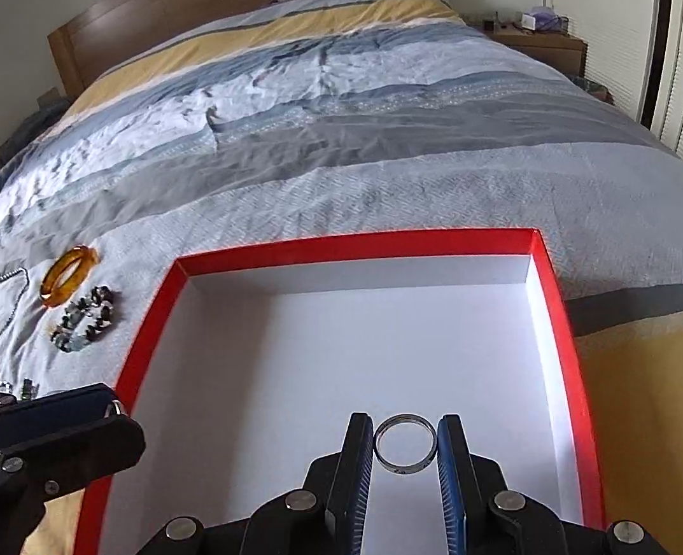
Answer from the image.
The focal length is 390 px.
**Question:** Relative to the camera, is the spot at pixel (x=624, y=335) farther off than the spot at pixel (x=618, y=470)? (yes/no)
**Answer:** Yes.

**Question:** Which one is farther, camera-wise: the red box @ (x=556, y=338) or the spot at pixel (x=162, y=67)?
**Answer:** The spot at pixel (x=162, y=67).

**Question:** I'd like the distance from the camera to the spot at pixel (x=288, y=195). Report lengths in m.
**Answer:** 0.308 m.

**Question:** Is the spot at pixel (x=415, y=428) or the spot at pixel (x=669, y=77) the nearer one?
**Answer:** The spot at pixel (x=415, y=428).

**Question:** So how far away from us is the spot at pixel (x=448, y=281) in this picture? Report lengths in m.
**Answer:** 0.205 m.

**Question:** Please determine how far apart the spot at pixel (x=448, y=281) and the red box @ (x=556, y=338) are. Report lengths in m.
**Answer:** 0.073 m.

